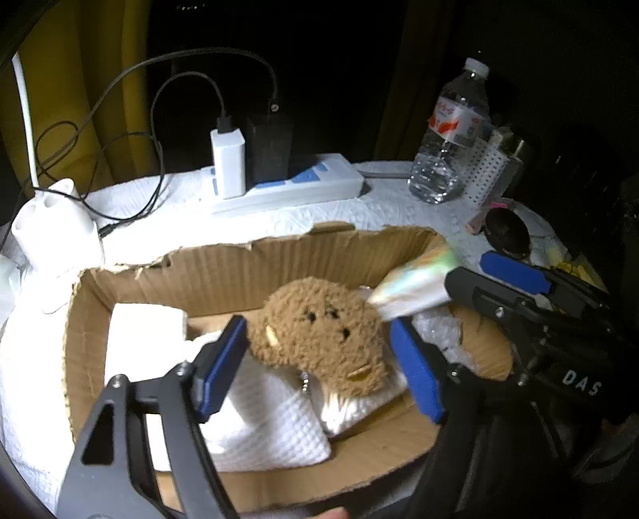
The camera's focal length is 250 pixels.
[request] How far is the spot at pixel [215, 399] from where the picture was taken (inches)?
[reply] 2.8 in.
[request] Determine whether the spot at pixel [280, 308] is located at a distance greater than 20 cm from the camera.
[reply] No.
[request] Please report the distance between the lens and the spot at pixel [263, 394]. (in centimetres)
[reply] 10.8 cm.
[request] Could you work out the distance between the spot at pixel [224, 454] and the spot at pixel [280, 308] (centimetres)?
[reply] 8.2 cm.
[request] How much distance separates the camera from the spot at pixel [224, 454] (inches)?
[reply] 3.3 in.
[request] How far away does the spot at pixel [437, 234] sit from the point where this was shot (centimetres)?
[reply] 18.1 cm.
